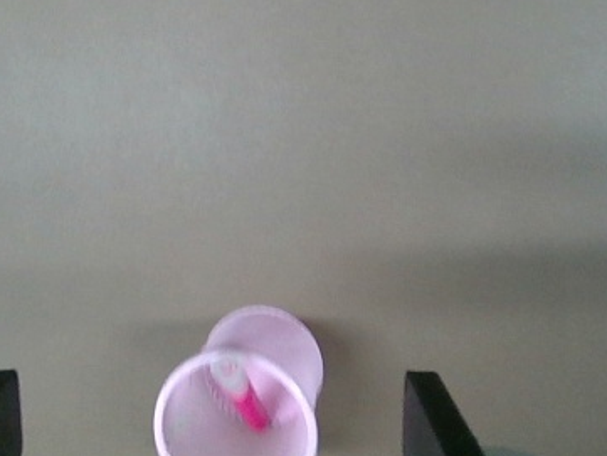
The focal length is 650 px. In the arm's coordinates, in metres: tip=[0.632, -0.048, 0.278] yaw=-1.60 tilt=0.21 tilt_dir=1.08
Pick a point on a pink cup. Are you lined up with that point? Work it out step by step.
Pink cup: pixel (236, 431)
Where the gripper would land: (316, 257)
Offset right in the picture ~ -0.053 m
Offset up in the picture ~ -0.113 m
Picture right, in the arm's axes = (cos(yaw), sin(yaw)) = (cos(-1.60), sin(-1.60)) = (-0.029, -1.000)
Picture up, in the arm's axes = (-sin(yaw), cos(yaw)) = (1.000, -0.029)
Move = offset right * picture right + offset up * picture up = -0.053 * (-0.029, -1.000) + (-0.113) * (1.000, -0.029) = (-0.111, 0.056) m
Target = tip + move = (0.632, -0.048) + (-0.111, 0.056) = (0.521, 0.008) m
Distance to move = sqrt((-0.111)**2 + 0.056**2) = 0.124 m
Lined up (within 0.02 m)? 0.124 >= 0.02, so no
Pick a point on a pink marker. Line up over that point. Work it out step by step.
Pink marker: pixel (249, 401)
Where the gripper would land: (316, 257)
Offset right in the picture ~ -0.042 m
Offset up in the picture ~ -0.089 m
Picture right, in the arm's axes = (cos(yaw), sin(yaw)) = (cos(-1.60), sin(-1.60)) = (-0.029, -1.000)
Picture up, in the arm's axes = (-sin(yaw), cos(yaw)) = (1.000, -0.029)
Move = offset right * picture right + offset up * picture up = -0.042 * (-0.029, -1.000) + (-0.089) * (1.000, -0.029) = (-0.088, 0.045) m
Target = tip + move = (0.632, -0.048) + (-0.088, 0.045) = (0.544, -0.003) m
Distance to move = sqrt((-0.088)**2 + 0.045**2) = 0.099 m
Lined up before moving (within 0.02 m)? 0.099 >= 0.02, so no
